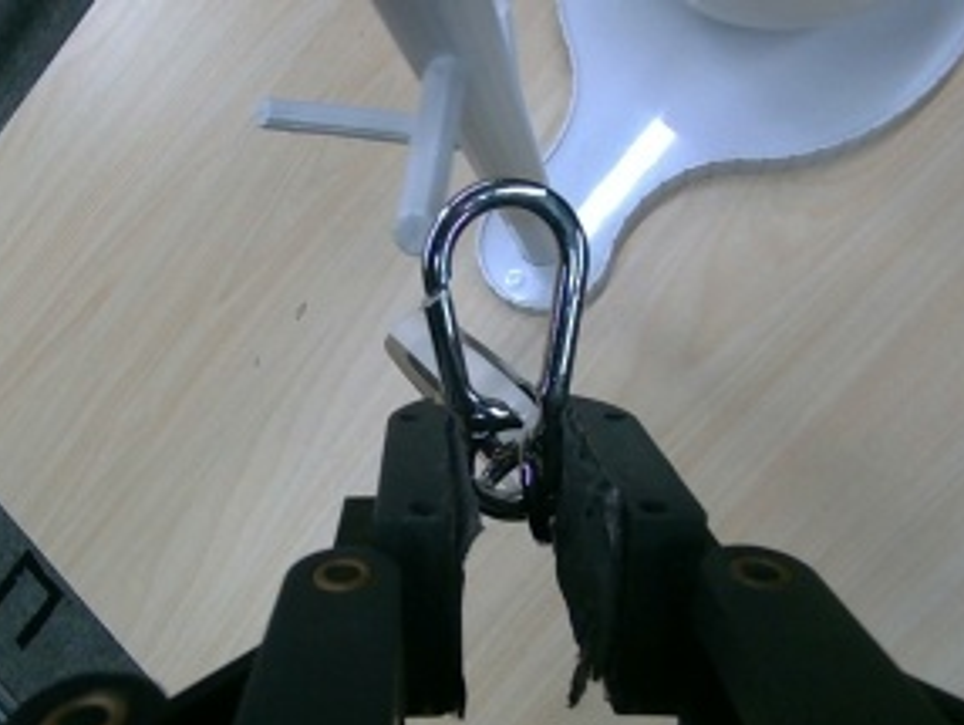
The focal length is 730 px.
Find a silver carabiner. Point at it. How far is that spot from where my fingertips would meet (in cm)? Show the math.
Where the fingertips would meet: at (510, 453), depth ≈ 11.4 cm
Silver carabiner: at (530, 456), depth ≈ 12.0 cm
Forward = object depth − fingertip depth = 12.0 − 11.4 = 0.6 cm
Right of the fingertips ≈ 0.4 cm
Down from the fingertips ≈ 0.1 cm
Distance = √(forward² + right² + down²) = √(0.6² + 0.4² + 0.1²) = 0.7 cm
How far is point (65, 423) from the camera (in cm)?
38.3
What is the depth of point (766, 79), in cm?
29.6
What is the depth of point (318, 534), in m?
0.346
